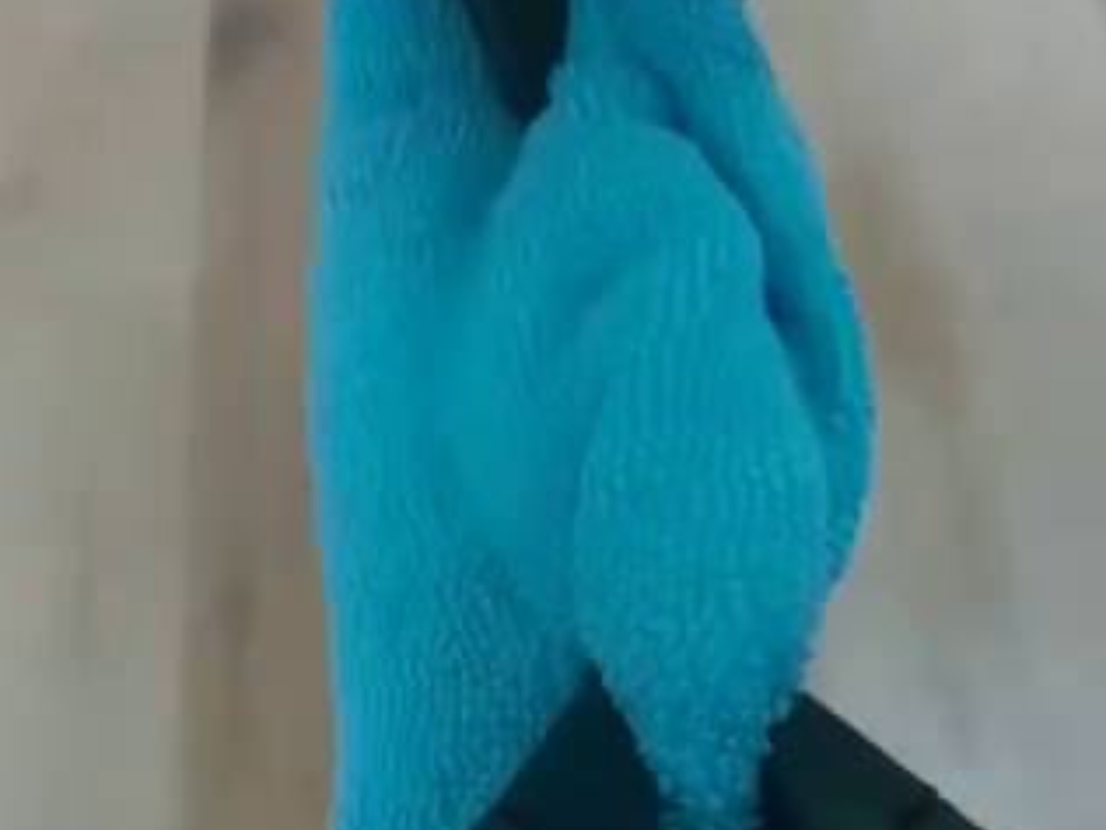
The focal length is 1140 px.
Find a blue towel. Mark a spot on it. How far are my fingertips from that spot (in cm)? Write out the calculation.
Where the fingertips would meet: pixel (659, 703), depth ≈ 10.9 cm
Blue towel: pixel (589, 397), depth ≈ 12.3 cm
Ahead = object depth - fingertip depth = 12.3 - 10.9 = 1.4 cm
Right of the fingertips ≈ -0.6 cm
Down from the fingertips ≈ -3.1 cm
Distance = √(ahead² + right² + down²) = √(1.4² + (-0.6)² + (-3.1)²) = 3.5 cm
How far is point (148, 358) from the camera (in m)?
0.207
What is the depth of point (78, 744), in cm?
18.1
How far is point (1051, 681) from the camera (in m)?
0.169
